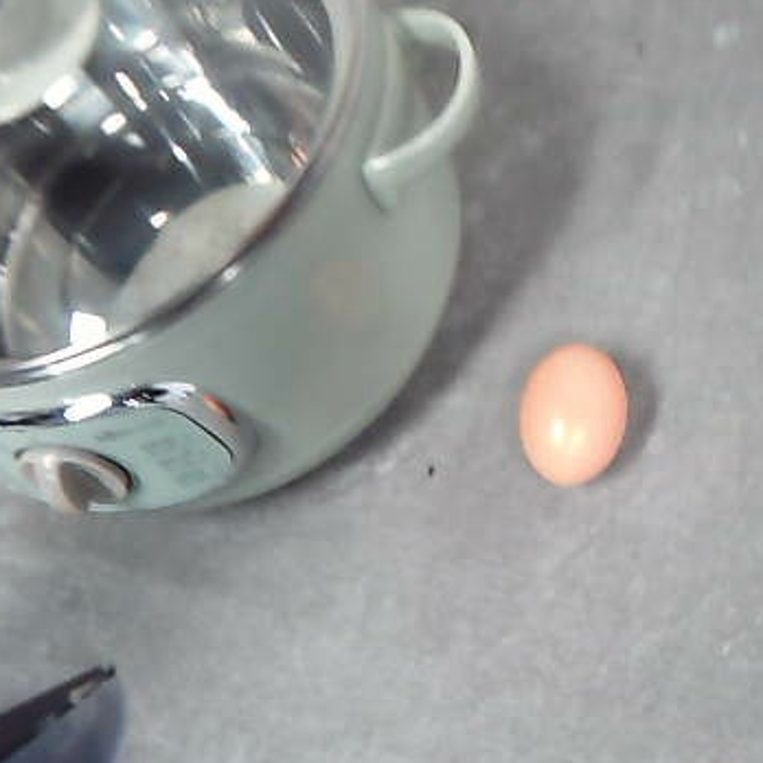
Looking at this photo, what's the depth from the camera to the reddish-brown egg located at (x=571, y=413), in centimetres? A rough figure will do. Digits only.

38

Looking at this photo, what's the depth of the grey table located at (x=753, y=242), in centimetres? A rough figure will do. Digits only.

42

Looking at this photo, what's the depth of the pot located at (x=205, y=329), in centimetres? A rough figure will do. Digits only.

32

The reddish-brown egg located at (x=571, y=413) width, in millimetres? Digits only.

42

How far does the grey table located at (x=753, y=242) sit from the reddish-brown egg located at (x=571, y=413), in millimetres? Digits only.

118

